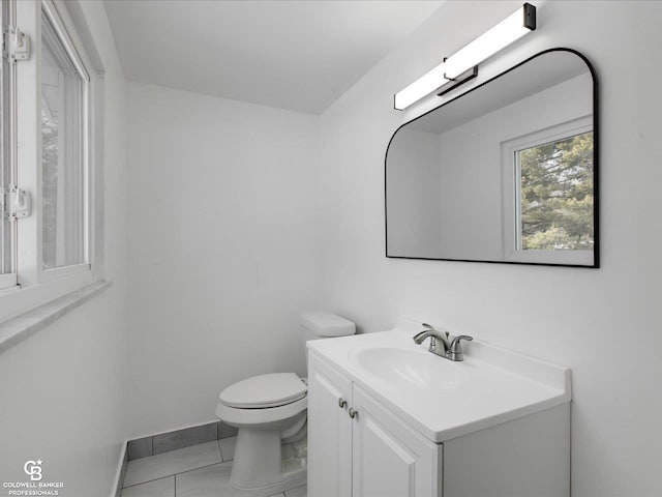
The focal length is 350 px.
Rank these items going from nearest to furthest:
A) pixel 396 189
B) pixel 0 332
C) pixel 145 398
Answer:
pixel 0 332
pixel 396 189
pixel 145 398

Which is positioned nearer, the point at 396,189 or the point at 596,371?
the point at 596,371

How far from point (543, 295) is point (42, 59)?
5.42 feet

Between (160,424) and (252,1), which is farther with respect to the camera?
(160,424)

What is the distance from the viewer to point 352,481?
3.85 ft

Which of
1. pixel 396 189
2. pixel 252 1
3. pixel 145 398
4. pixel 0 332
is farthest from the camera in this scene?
pixel 145 398

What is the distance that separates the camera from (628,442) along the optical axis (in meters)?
0.89

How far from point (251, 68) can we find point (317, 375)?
170 centimetres

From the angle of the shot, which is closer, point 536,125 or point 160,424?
point 536,125

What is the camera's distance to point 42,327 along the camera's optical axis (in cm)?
67

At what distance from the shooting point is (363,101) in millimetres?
2072

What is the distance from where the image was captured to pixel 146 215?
2131mm

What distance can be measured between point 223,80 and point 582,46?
182 centimetres

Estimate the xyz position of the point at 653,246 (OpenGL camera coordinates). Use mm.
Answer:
(784, 4, -842)

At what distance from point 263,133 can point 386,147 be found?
1024 mm

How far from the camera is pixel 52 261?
105 centimetres

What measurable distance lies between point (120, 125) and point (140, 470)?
1.94 metres

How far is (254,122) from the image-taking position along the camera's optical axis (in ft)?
7.97

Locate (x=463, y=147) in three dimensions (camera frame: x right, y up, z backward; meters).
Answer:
(0.54, 0.41, -1.41)

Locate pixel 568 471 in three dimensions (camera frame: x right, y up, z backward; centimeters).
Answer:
(70, -65, -101)

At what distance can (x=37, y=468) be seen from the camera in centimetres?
70

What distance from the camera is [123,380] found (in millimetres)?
2002

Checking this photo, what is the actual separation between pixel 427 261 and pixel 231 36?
1.44 meters
